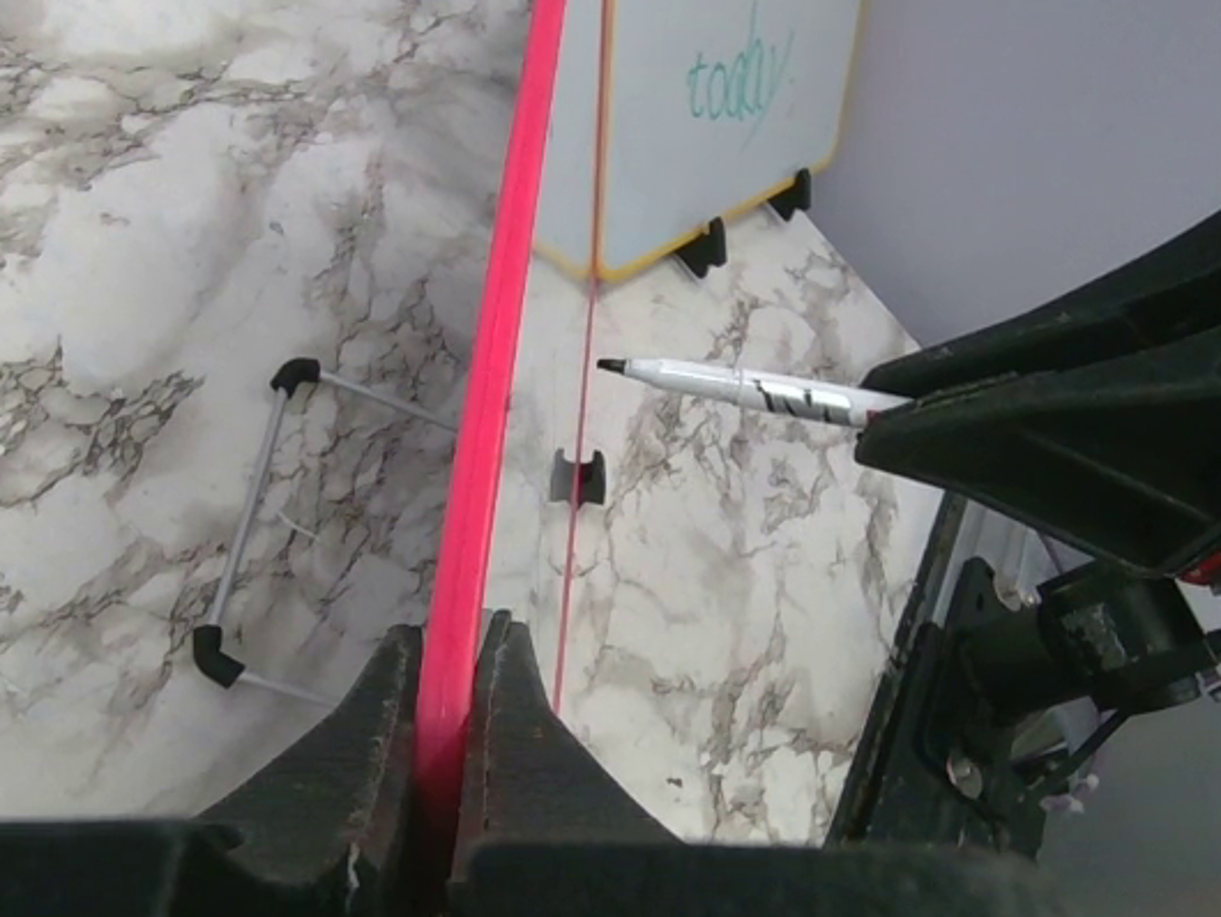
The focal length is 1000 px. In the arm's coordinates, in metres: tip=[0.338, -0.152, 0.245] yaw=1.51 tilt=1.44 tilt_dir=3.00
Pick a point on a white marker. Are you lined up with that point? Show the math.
White marker: at (766, 392)
Going straight down, the gripper lands at: (105, 900)
Offset right in the picture ≈ 0.095 m
Offset up in the picture ≈ 0.095 m
Picture right, in the arm's axes = (cos(yaw), sin(yaw)) = (cos(1.51), sin(1.51)) = (0.061, 0.998)
Picture up, in the arm's axes = (-sin(yaw), cos(yaw)) = (-0.998, 0.061)
Move = offset right × picture right + offset up × picture up = 0.095 × (0.061, 0.998) + 0.095 × (-0.998, 0.061) = (-0.089, 0.101) m
Goal = tip + move = (0.338, -0.152) + (-0.089, 0.101) = (0.249, -0.051) m
Length of the move = √((-0.089)² + 0.101²) = 0.135 m
Lined up (within 0.02 m)? 0.135 ≥ 0.02, so no
